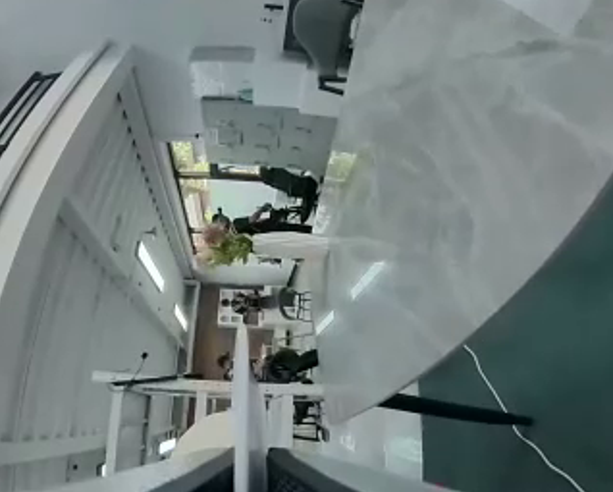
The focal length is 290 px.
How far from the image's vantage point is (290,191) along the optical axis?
4321 millimetres

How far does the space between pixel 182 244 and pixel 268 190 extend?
1.876m

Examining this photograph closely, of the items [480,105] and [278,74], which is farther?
[278,74]

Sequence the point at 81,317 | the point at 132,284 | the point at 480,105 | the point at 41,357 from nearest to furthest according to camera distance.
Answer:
1. the point at 480,105
2. the point at 41,357
3. the point at 81,317
4. the point at 132,284

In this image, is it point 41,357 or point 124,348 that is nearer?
point 41,357

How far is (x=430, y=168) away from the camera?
38.2 cm

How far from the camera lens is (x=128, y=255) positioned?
3.527 meters

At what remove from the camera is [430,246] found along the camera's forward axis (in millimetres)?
366

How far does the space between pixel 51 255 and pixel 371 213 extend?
2.636 metres

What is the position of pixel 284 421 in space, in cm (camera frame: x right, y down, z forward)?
(-8.8, 83.1, 121.9)

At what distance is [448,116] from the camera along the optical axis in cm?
34.9

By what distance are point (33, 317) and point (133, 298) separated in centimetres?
194.1

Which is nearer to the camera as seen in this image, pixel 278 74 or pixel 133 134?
pixel 278 74

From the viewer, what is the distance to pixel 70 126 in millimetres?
1856

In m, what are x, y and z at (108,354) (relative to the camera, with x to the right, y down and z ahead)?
(-2.378, 1.232, 2.832)

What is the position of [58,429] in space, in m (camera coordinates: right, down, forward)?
(-2.220, 1.569, 1.691)

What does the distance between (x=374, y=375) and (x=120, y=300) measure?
12.459 ft

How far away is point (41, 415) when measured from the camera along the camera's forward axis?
4.964ft

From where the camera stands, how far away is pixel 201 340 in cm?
439.4

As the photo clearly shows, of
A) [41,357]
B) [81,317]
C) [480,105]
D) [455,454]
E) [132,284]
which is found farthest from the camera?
[132,284]

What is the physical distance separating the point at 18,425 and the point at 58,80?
118.83 inches

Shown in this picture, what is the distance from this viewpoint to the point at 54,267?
6.445ft

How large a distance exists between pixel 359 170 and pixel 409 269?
0.303 meters
